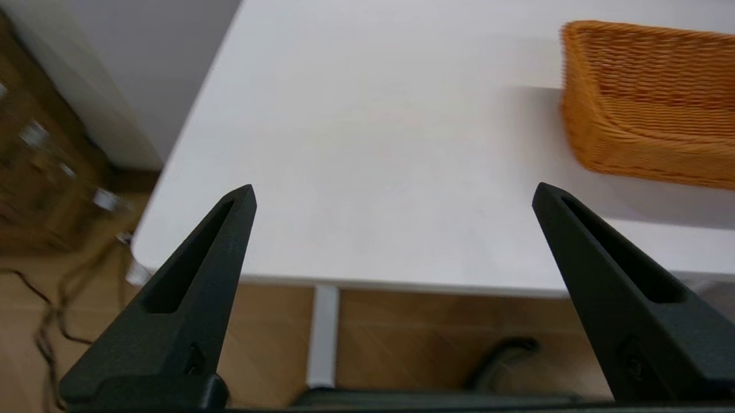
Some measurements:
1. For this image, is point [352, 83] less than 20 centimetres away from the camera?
no
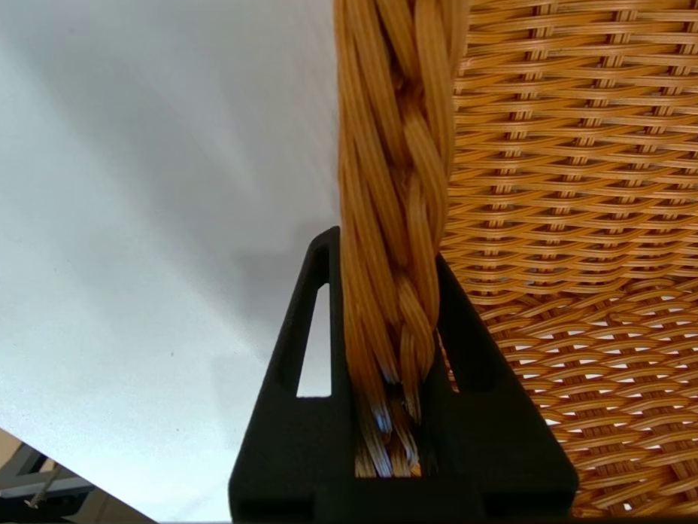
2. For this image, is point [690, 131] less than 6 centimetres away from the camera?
no
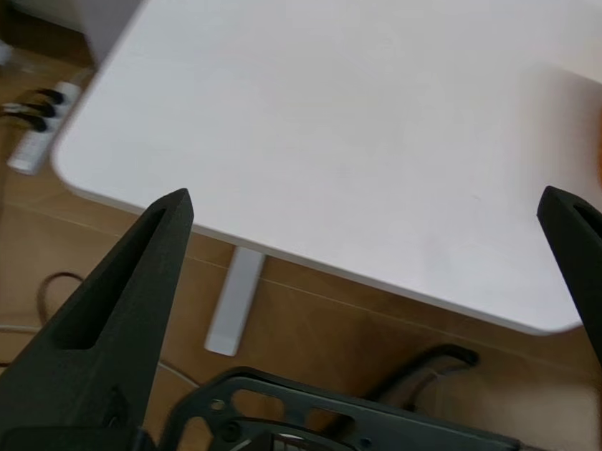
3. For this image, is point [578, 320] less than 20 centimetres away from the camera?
no
